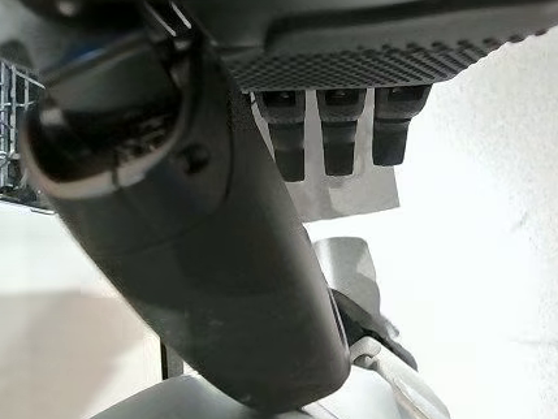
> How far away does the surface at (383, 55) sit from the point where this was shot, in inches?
about 2.7 in
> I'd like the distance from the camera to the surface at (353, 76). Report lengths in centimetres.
about 8.2 cm
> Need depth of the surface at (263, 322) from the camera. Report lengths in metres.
about 0.072 m
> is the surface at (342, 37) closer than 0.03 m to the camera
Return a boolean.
false
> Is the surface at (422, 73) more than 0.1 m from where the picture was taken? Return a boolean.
false
